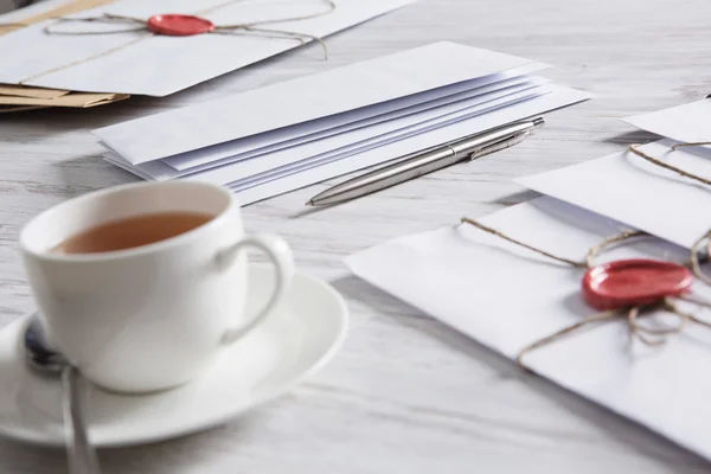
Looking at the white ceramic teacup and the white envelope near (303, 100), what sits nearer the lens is the white ceramic teacup.
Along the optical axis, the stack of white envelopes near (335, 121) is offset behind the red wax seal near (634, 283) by 17.3 centimetres.
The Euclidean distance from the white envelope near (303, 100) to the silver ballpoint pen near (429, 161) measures 8.3 centimetres.
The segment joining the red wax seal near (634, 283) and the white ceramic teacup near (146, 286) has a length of 18.0 centimetres.
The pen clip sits 68.3 centimetres from the camera.
